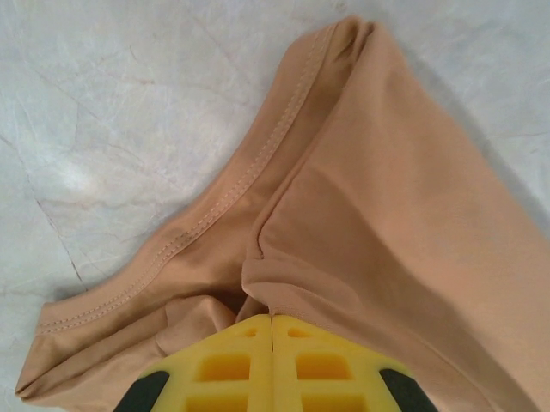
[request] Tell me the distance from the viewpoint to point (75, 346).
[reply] about 6.3 inches
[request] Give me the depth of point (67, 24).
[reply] about 5.0 inches
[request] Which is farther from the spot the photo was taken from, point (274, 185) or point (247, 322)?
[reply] point (274, 185)
